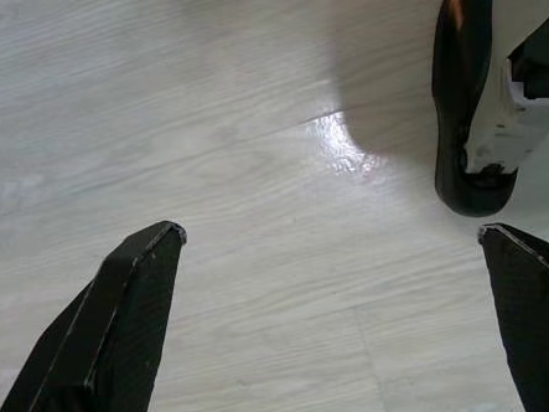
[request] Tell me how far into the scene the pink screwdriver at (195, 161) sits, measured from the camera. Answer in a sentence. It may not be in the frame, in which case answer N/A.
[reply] N/A
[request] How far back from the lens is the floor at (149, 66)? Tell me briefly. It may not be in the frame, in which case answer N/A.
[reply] Looks like 18.5 inches.
